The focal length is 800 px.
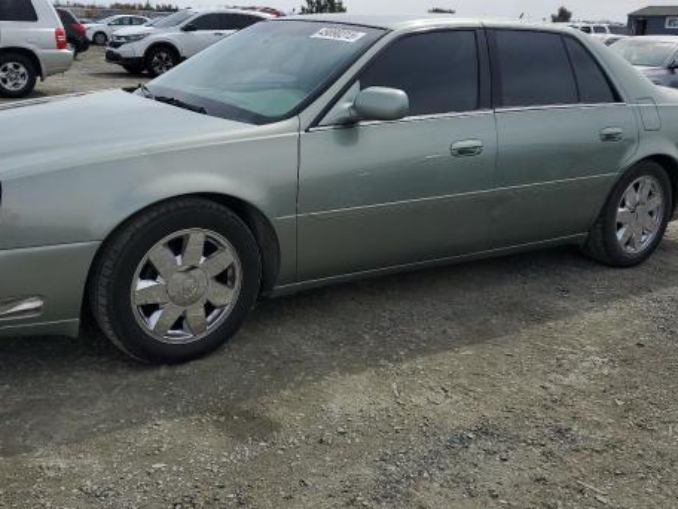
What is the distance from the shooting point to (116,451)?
2853mm

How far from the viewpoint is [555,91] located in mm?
4657

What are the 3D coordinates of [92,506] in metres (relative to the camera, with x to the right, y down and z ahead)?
(-0.78, 0.80, 2.55)

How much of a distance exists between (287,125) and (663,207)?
9.57ft

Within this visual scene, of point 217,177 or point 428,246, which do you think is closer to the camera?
point 217,177

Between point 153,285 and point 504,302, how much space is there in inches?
82.6

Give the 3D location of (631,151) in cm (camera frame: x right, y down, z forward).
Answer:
(178, -63, 493)

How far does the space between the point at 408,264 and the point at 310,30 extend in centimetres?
141

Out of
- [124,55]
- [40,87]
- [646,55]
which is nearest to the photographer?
[646,55]

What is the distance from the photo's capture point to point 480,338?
4.05 meters

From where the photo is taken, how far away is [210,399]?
128 inches

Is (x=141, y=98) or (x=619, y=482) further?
(x=141, y=98)

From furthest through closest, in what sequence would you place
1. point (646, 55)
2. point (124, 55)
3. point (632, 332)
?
1. point (124, 55)
2. point (646, 55)
3. point (632, 332)

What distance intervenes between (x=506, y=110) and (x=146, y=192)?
2125mm

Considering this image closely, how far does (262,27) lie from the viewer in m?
4.71

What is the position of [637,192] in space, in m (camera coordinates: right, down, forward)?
(1.89, -0.39, 5.13)

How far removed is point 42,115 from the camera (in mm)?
3713

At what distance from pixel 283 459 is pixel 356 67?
193 centimetres

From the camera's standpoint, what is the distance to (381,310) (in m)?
4.29

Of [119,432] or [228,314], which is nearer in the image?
[119,432]

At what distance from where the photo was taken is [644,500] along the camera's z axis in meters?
2.82

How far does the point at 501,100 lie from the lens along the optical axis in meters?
4.38

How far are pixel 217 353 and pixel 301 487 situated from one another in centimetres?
104
